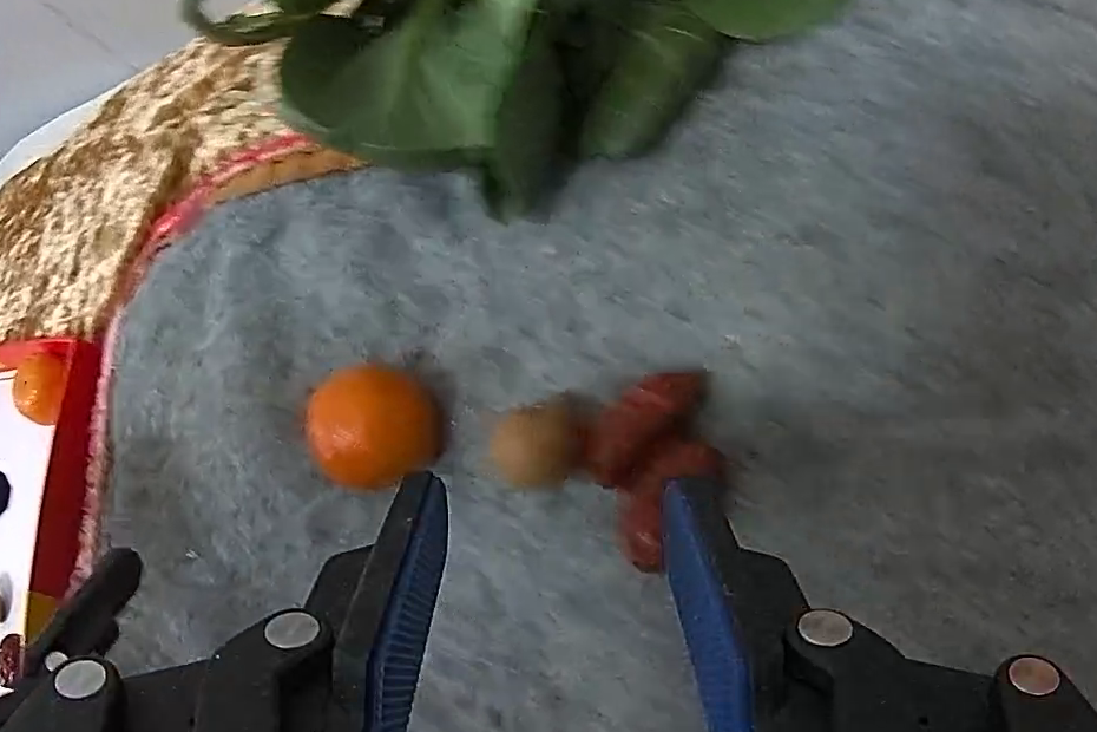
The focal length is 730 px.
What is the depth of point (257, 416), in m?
0.234
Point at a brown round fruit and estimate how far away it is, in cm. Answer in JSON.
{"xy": [537, 439], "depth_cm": 16.2}
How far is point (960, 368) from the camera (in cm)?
13.6
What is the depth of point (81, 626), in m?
0.163
